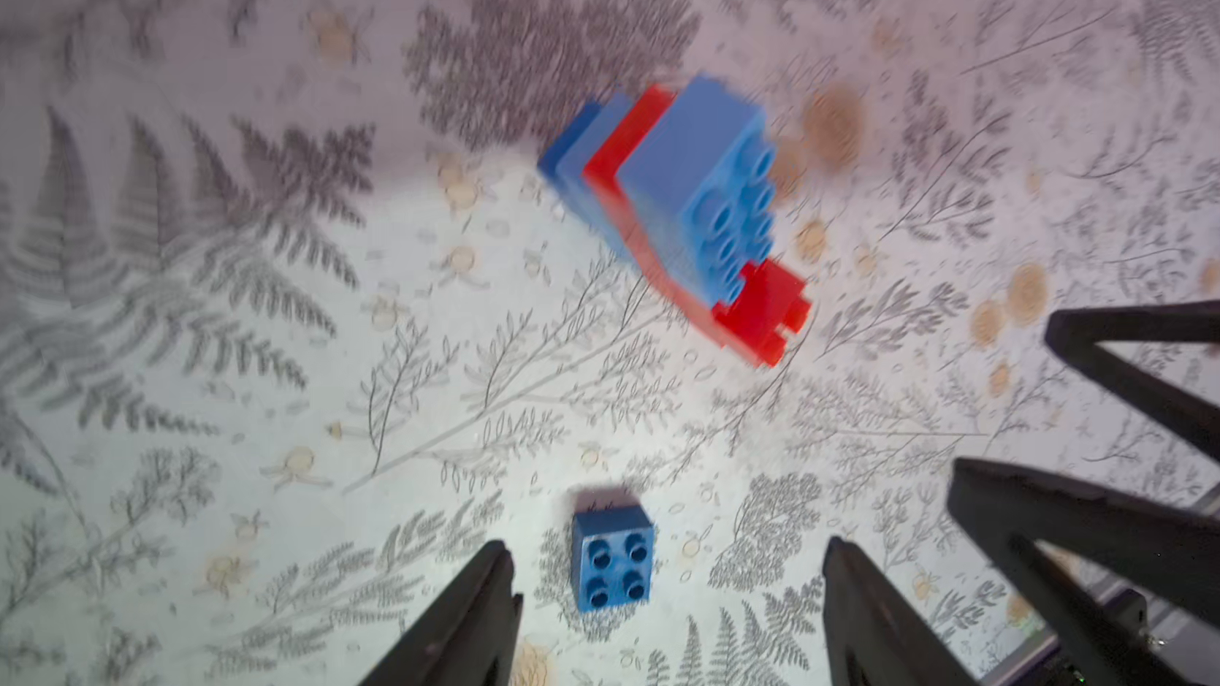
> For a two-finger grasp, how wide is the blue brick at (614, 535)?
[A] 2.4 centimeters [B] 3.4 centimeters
[B] 3.4 centimeters
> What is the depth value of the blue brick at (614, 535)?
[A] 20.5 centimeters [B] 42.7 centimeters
[A] 20.5 centimeters
